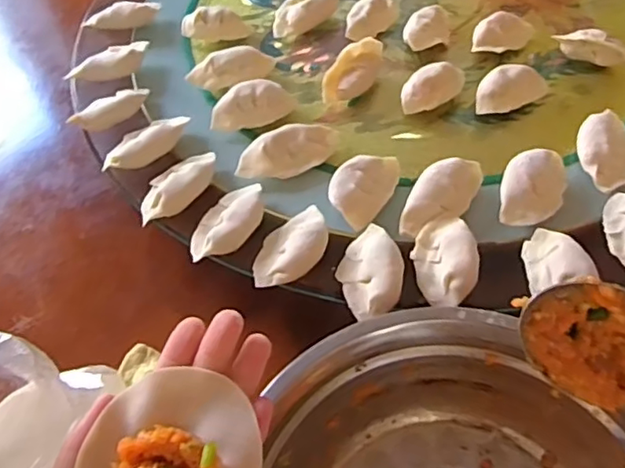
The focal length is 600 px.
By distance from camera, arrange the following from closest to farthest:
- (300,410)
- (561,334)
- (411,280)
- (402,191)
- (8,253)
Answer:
1. (561,334)
2. (300,410)
3. (411,280)
4. (402,191)
5. (8,253)

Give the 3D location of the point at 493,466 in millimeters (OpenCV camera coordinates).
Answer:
(110, 140, 368)

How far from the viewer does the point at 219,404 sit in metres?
0.26

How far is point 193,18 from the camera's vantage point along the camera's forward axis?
0.55 m

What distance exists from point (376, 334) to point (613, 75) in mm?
339

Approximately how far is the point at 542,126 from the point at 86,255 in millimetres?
375

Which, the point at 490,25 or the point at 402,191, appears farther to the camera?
the point at 490,25

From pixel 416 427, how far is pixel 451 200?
6.03 inches

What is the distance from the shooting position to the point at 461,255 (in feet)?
1.24

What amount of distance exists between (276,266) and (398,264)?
7.9 cm

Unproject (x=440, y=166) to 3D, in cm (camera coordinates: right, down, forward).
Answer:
(9.2, -4.9, 42.4)

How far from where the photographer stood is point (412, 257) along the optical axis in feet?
1.30

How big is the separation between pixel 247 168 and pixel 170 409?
0.748 feet

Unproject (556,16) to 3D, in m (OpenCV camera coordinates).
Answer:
(0.234, -0.209, 0.557)

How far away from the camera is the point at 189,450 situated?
251 millimetres

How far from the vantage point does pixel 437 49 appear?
20.95 inches

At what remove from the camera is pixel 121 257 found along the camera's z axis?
46.5 centimetres

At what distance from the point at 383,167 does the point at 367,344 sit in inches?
5.57

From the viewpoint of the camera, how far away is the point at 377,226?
0.41m

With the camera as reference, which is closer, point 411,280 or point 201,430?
point 201,430

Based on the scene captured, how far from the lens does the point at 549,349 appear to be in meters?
0.20

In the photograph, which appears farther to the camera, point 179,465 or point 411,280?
point 411,280

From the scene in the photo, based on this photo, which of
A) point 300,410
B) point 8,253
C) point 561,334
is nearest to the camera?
point 561,334
